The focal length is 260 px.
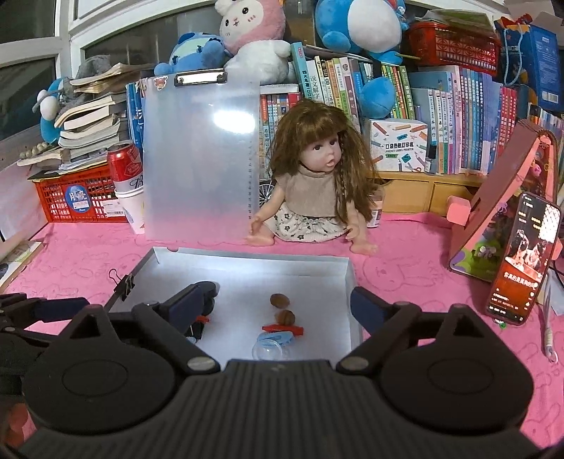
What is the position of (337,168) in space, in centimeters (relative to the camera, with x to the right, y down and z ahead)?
(9.2, -8.9, 40.0)

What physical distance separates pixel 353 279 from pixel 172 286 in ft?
0.800

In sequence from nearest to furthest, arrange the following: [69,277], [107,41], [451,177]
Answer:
1. [69,277]
2. [451,177]
3. [107,41]

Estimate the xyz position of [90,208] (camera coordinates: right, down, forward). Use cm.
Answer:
(-46.6, -4.2, 52.8)

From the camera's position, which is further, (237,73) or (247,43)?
(247,43)

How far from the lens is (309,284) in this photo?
0.341m

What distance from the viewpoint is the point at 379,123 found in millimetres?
424

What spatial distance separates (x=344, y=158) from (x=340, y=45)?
9.01 inches

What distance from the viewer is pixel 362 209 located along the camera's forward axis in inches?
16.22

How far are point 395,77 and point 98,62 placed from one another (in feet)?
2.358

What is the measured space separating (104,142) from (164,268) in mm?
308

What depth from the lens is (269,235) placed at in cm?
43.1

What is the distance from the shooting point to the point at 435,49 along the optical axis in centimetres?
36.8

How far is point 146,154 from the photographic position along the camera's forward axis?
1.423 feet

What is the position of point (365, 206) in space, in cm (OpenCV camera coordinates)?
(14.0, -3.1, 41.2)

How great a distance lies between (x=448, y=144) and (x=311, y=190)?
0.304 m

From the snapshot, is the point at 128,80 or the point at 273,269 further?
the point at 128,80

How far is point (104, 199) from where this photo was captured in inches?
20.01

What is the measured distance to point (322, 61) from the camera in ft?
1.416

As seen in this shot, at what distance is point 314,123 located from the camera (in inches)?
13.73

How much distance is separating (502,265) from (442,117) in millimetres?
306

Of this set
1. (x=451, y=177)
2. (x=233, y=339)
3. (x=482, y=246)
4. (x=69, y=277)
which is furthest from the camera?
(x=451, y=177)
